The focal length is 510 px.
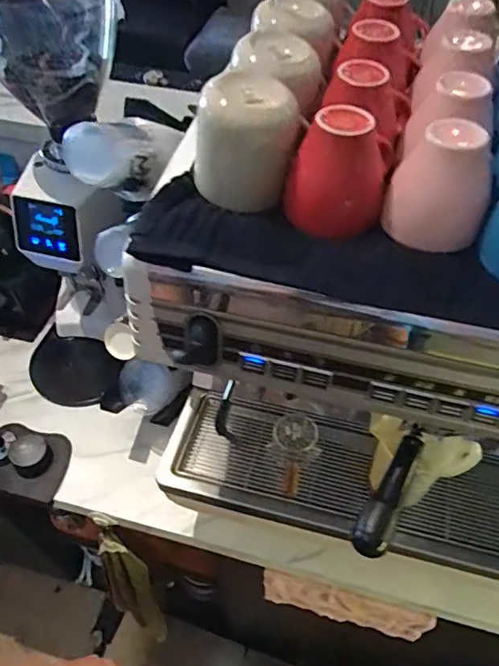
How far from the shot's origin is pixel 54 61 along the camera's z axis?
0.733m

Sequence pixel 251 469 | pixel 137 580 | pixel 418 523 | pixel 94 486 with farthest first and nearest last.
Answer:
pixel 137 580, pixel 94 486, pixel 251 469, pixel 418 523

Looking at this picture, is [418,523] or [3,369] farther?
[3,369]

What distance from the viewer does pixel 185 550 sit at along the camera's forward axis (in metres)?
1.104

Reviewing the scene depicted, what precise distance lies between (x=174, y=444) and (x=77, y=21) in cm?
53.4

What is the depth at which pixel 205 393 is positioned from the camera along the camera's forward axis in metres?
0.759

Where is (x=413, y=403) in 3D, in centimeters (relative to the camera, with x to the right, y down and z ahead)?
(14.9, 6.5, 45.5)

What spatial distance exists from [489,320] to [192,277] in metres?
0.245

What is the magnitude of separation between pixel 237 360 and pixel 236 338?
25 mm

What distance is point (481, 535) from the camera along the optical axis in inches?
24.62

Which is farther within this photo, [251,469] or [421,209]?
[251,469]

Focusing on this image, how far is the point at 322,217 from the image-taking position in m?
0.465

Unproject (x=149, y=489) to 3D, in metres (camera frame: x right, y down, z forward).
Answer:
(-0.169, 0.267, 0.841)

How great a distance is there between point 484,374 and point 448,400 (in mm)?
39

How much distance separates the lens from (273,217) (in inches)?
18.28

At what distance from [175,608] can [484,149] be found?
130.7 cm

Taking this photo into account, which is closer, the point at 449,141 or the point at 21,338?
the point at 449,141

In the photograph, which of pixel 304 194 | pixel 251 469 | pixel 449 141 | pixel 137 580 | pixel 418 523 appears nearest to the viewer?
pixel 449 141

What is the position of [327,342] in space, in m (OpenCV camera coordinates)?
(0.068, 0.010, 0.445)

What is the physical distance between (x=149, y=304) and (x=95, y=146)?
19.9 centimetres

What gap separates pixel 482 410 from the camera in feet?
1.434

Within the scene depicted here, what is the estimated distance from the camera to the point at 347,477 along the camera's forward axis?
2.222 feet

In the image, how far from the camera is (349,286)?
424mm
